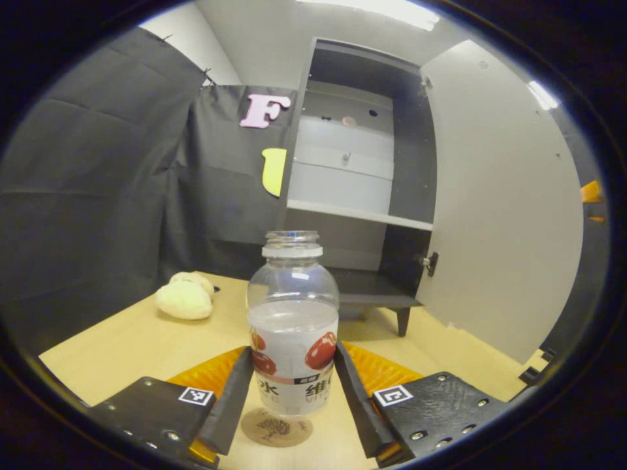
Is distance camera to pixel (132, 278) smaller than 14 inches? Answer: No.
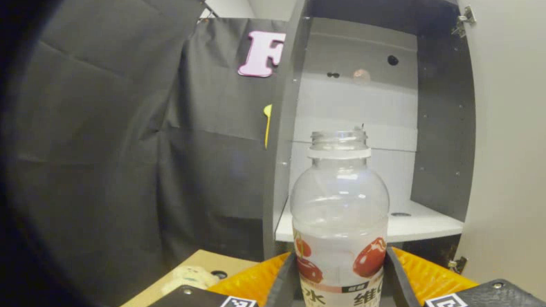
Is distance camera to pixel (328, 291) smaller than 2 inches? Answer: No.
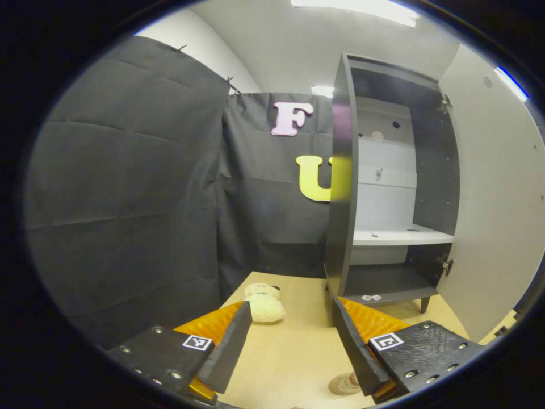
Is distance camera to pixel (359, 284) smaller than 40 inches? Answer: Yes.
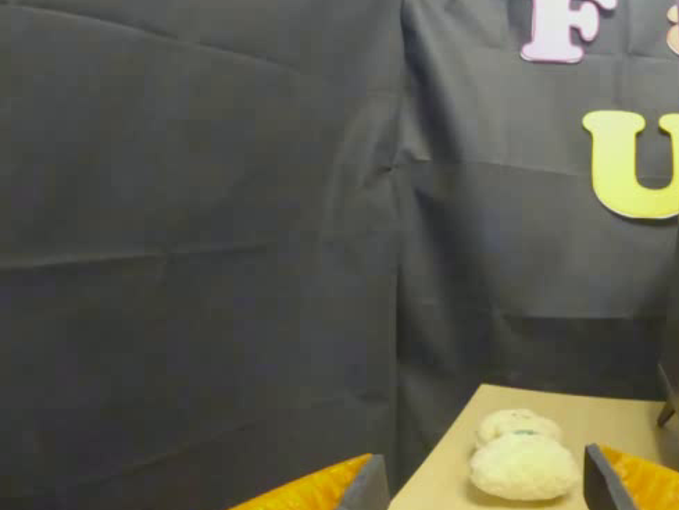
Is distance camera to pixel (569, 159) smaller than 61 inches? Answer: Yes.
